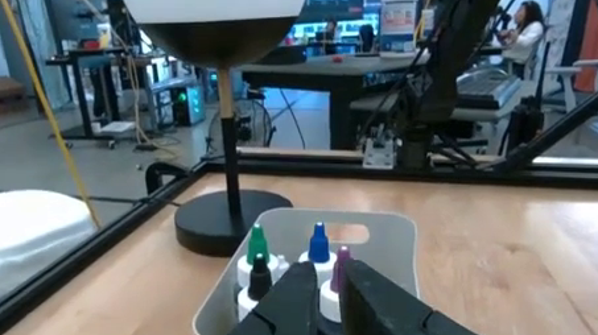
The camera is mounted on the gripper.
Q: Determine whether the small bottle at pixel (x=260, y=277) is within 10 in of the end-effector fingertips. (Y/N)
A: Y
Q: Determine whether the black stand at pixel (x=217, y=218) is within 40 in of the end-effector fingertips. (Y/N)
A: Y
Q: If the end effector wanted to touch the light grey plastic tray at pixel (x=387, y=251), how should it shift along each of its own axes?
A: right 3.3 in; down 4.9 in; forward 9.8 in
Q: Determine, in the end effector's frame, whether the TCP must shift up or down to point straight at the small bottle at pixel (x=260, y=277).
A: down
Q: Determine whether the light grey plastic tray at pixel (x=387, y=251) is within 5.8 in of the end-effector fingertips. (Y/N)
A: N
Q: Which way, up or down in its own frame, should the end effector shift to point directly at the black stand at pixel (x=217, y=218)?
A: down
